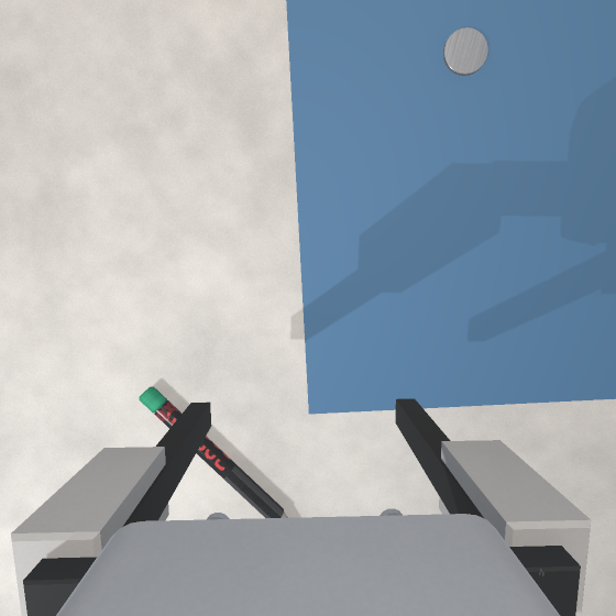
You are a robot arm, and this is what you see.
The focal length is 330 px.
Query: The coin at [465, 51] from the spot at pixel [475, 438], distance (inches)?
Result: 9.0
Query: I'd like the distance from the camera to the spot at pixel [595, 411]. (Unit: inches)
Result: 8.2
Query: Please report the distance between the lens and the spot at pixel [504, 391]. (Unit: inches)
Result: 8.1
